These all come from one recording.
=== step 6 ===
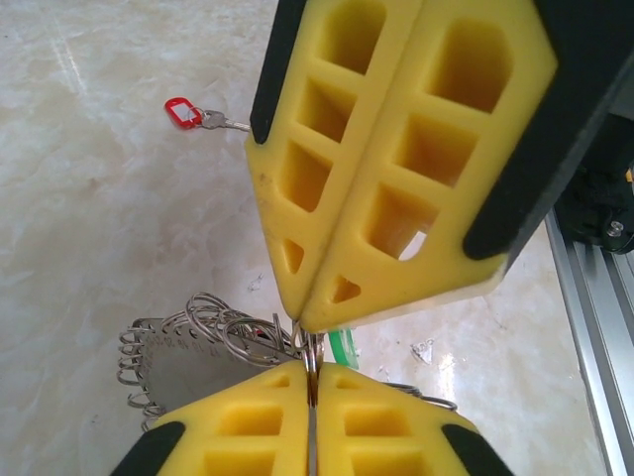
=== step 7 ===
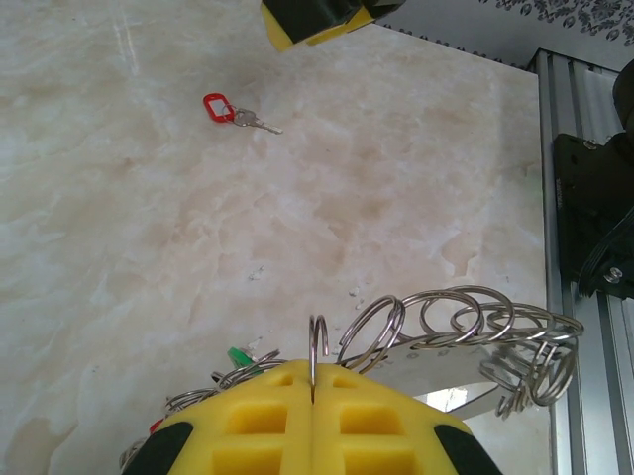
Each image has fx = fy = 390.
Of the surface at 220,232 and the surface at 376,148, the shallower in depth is the surface at 220,232.
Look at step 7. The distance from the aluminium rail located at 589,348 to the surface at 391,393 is 286 millimeters.
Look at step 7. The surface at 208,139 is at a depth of 359 millimeters.
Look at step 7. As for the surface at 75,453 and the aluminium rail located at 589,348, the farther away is the aluminium rail located at 589,348.
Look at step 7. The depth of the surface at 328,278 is 289 millimeters.
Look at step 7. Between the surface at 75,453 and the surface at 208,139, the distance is 259 millimeters.
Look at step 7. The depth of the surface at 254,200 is 323 millimeters.
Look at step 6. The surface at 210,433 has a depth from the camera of 63 millimeters.
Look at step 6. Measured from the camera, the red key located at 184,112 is 355 millimeters away.
